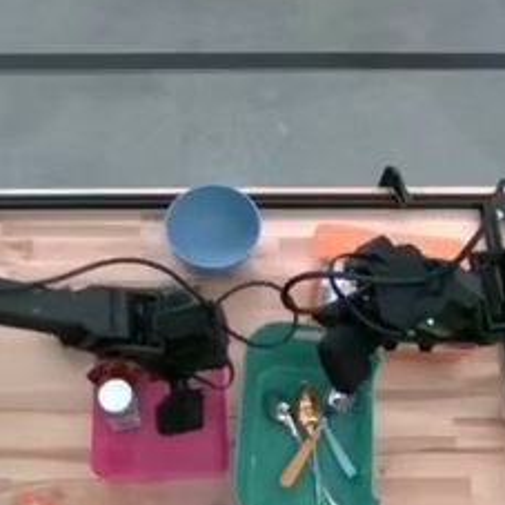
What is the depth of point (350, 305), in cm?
73.2
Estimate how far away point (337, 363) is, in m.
0.677
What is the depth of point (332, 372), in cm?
68.9
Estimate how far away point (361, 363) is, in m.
0.691
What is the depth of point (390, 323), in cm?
69.8
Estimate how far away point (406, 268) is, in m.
0.611
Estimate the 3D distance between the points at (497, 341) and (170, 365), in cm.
38.9
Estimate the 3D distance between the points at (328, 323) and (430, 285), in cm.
19.5
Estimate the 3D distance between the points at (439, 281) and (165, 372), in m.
0.405
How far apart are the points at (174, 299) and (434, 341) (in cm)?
38.6
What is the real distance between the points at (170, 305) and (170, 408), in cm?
13.9
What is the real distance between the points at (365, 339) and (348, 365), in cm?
4.5
